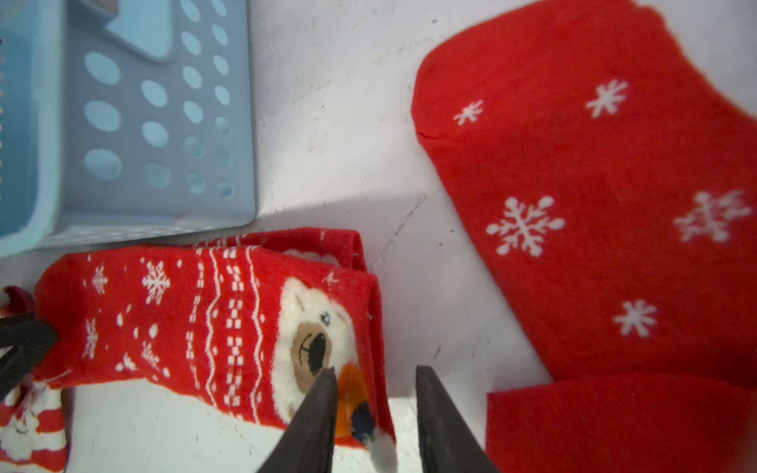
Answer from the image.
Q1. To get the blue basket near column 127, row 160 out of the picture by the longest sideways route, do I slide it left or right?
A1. Right.

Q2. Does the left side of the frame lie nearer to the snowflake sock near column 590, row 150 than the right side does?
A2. No.

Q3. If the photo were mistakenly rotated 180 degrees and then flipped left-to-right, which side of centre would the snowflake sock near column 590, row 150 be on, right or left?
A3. Right.

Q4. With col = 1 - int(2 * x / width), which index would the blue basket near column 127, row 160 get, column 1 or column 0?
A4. Column 1.

